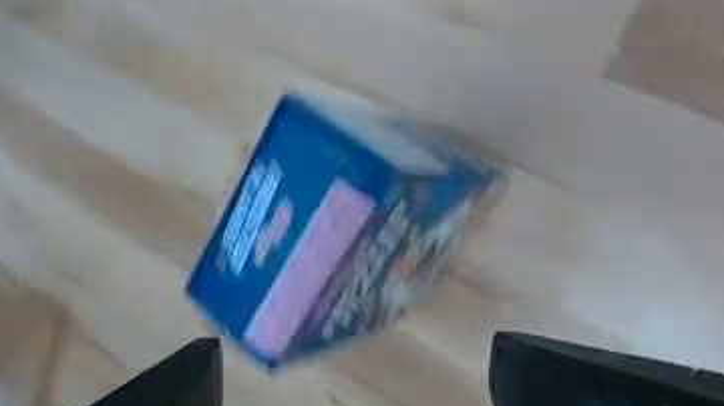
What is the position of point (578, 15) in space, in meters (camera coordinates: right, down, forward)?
(0.085, -0.074, 0.276)

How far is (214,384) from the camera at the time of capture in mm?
99

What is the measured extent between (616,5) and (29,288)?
388 mm

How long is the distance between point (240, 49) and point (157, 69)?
2.31 inches

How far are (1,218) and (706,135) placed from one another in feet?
1.394

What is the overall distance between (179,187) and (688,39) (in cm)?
25.5

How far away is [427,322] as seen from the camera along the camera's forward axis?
1.006 ft

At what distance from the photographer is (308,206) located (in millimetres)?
184

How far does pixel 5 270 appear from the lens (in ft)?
1.430

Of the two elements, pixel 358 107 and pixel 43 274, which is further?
pixel 43 274

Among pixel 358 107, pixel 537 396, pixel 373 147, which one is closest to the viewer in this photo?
pixel 537 396

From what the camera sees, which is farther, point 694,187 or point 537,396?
point 694,187

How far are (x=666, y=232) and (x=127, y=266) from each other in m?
0.290

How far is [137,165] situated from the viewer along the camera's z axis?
1.246 feet

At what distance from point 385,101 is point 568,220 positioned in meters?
0.098

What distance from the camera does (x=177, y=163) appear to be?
36.7 cm

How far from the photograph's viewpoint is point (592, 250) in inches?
10.83

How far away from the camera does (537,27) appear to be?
28.3cm

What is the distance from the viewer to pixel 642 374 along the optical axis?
0.263 feet

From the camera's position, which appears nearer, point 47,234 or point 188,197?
point 188,197

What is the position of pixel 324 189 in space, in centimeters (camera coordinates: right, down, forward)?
(-1.1, -0.3, 18.2)

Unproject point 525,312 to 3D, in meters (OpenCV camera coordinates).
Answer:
(0.070, 0.048, 0.287)

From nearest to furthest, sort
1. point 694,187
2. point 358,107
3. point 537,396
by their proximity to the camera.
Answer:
point 537,396 < point 694,187 < point 358,107
